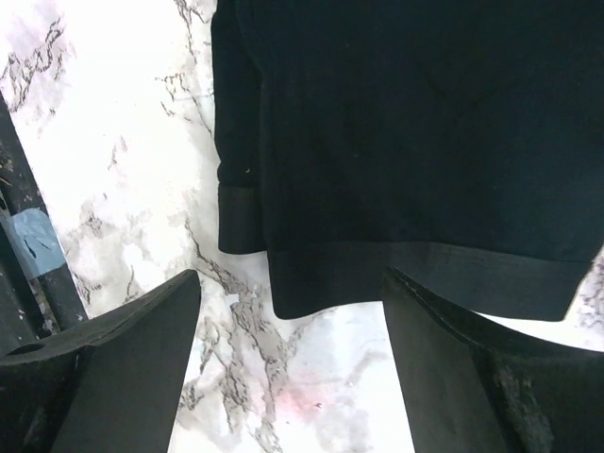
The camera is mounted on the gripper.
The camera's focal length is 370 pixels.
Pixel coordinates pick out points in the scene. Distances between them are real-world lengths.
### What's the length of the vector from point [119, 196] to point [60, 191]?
About 2.5 centimetres.

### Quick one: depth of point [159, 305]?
About 10.8 centimetres.

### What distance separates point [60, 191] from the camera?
About 16.2 centimetres.

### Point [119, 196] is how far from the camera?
About 16.4 centimetres.

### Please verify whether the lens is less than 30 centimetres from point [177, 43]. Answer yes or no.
Yes.

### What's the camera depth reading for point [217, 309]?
About 18.4 centimetres.

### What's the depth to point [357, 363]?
About 19.8 centimetres.

